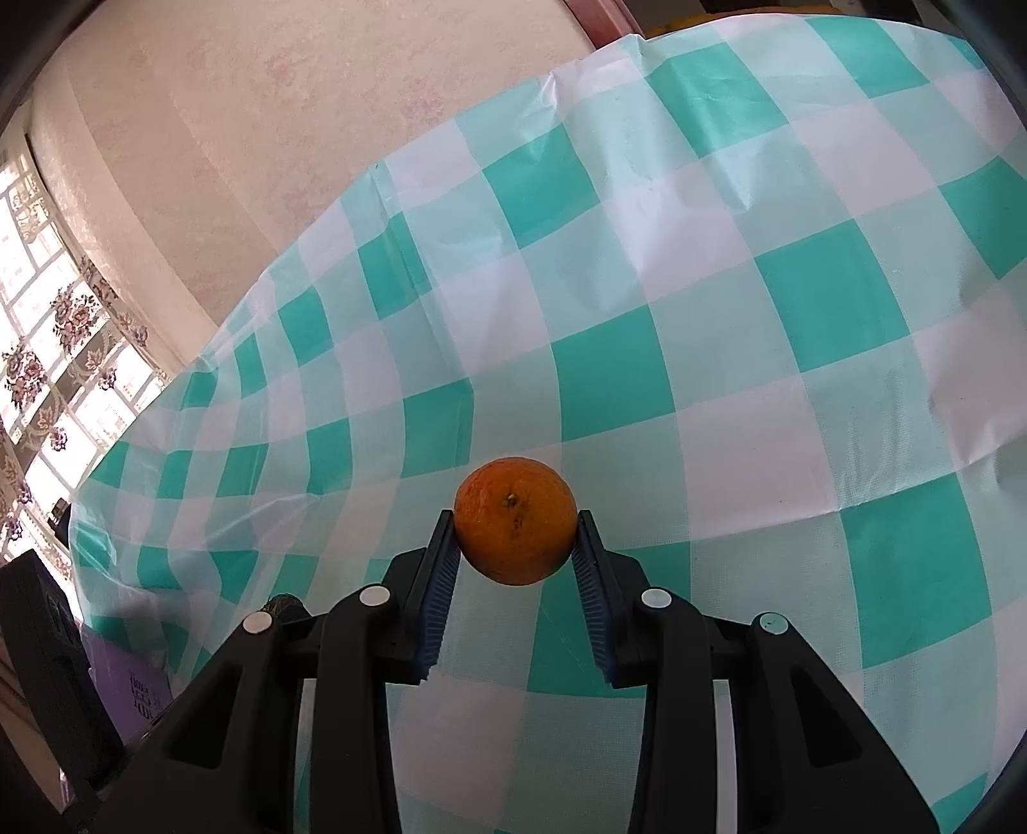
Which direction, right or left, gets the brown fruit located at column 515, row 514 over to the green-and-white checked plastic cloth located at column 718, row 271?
Right
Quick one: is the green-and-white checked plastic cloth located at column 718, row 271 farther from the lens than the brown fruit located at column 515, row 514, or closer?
Farther
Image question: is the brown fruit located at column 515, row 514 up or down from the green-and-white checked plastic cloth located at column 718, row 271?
Down
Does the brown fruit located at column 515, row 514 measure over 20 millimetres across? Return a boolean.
True
